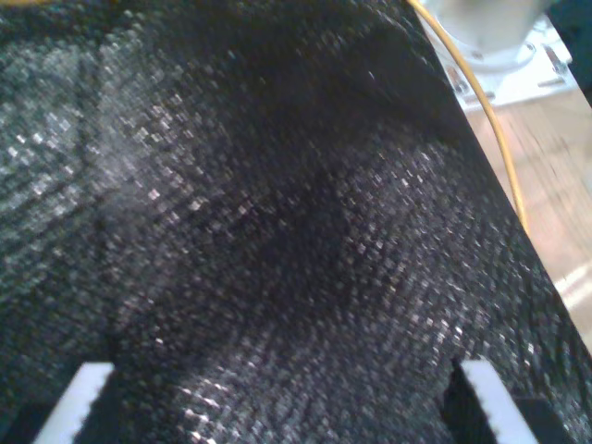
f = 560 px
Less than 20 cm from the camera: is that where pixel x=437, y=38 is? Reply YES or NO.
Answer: NO
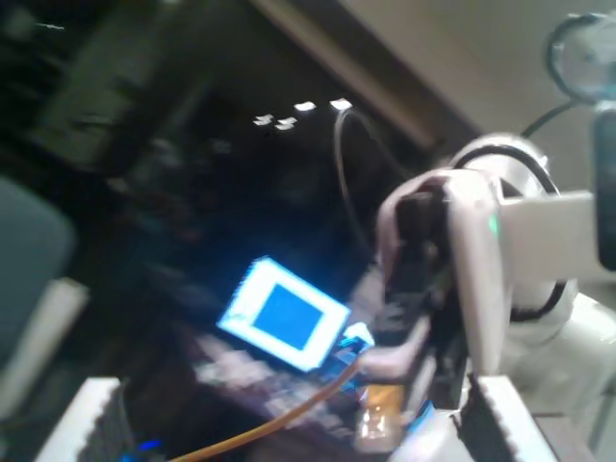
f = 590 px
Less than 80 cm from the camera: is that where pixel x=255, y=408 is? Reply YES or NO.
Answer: NO
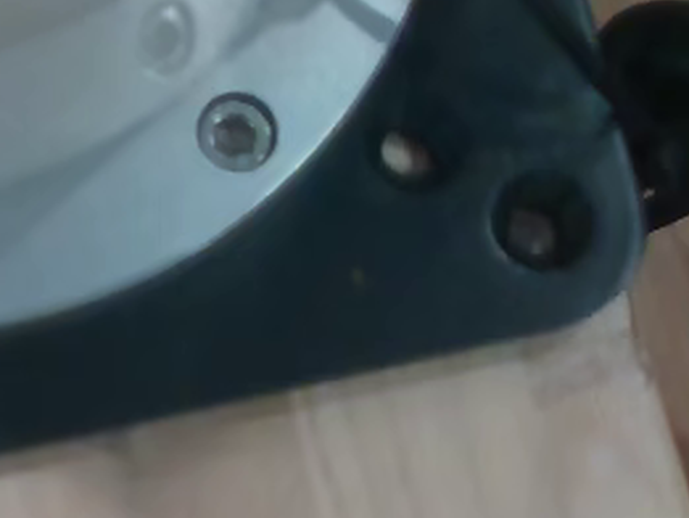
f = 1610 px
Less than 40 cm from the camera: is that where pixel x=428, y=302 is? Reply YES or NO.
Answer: YES
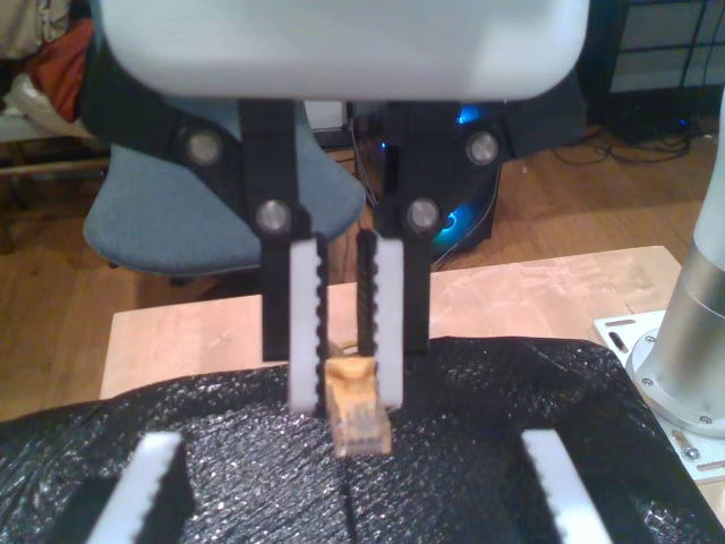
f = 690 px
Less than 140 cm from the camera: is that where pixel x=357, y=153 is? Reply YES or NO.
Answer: NO
